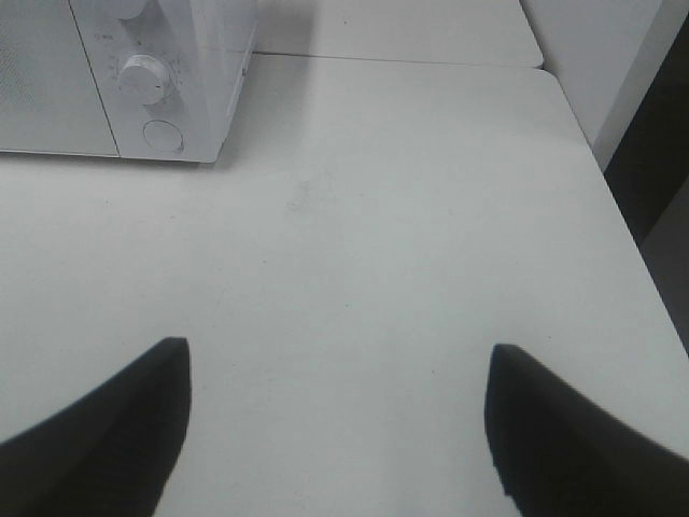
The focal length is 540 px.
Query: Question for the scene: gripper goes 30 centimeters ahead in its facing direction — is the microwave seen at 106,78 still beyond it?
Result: yes
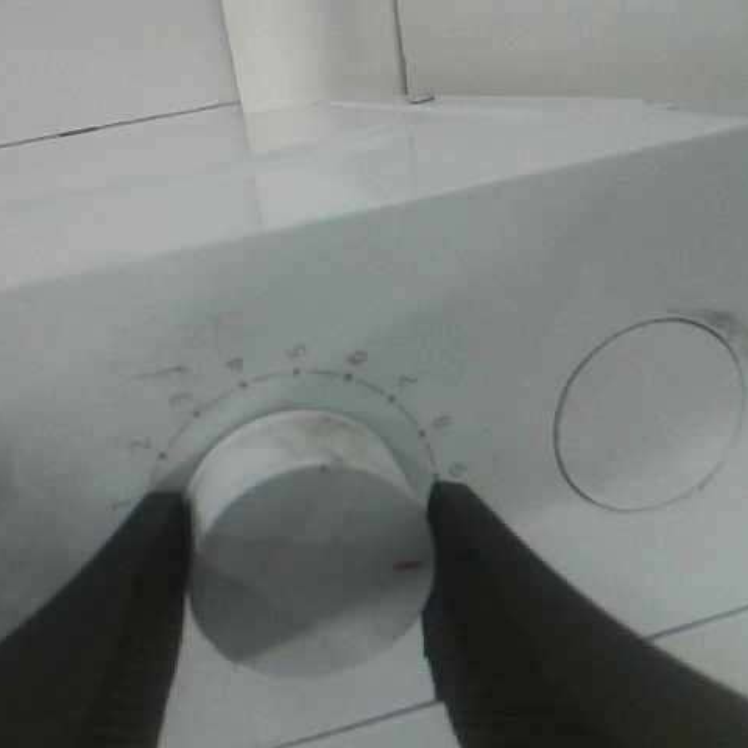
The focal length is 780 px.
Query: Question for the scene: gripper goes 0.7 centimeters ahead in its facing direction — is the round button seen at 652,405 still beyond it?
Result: yes
